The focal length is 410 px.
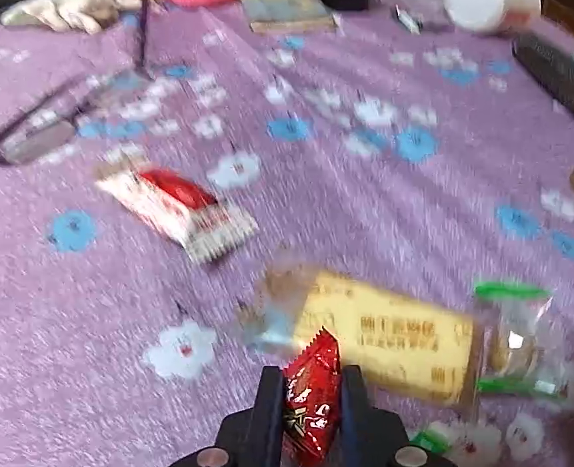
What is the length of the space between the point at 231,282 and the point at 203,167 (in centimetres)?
7.2

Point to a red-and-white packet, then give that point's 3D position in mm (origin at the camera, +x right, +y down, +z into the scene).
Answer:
(175,206), at (-46, -12, 166)

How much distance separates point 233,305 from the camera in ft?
0.51

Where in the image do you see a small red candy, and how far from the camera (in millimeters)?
(311,396), 109 millimeters

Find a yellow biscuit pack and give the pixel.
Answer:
(395, 333)

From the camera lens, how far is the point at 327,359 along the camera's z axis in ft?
0.39

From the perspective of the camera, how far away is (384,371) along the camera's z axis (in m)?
0.13

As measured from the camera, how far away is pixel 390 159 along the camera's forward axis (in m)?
0.21

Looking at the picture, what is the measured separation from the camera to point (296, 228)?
0.595ft

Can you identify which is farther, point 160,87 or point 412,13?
point 412,13

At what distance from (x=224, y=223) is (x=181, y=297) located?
0.120 ft

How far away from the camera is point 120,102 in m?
0.25

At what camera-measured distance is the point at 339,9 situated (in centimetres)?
39.3

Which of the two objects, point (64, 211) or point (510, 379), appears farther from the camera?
point (64, 211)

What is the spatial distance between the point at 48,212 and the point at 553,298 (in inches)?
9.85

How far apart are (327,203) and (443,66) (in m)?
0.21

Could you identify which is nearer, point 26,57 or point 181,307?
point 181,307

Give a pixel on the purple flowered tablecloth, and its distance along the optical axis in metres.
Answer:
(61, 356), 0.136 metres

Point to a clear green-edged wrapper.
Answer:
(515, 343)

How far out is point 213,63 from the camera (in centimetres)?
29.1

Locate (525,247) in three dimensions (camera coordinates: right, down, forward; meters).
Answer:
(0.117, 0.005, 0.179)

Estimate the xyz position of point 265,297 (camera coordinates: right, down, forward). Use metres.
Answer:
(-0.008, 0.024, 0.152)
